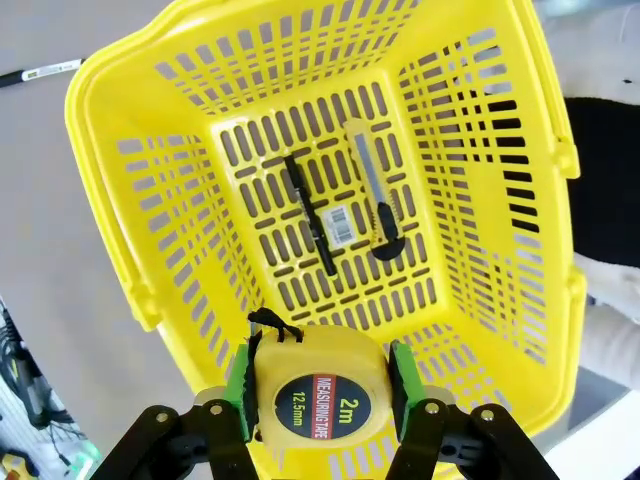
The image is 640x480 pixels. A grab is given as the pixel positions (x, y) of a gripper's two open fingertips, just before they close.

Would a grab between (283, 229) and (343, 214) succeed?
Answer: Yes

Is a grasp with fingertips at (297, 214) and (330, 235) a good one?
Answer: No

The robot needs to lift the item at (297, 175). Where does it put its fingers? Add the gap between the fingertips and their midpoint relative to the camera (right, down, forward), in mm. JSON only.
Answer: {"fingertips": [[295, 225], [328, 212]], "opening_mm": 35, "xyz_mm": [-8, -28, 355]}

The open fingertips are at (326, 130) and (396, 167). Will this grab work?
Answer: No

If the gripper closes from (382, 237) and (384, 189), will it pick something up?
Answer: No

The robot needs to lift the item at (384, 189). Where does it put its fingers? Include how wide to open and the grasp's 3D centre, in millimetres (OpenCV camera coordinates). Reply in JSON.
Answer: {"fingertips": [[352, 194], [397, 183]], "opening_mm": 47, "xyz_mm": [55, -58, 352]}

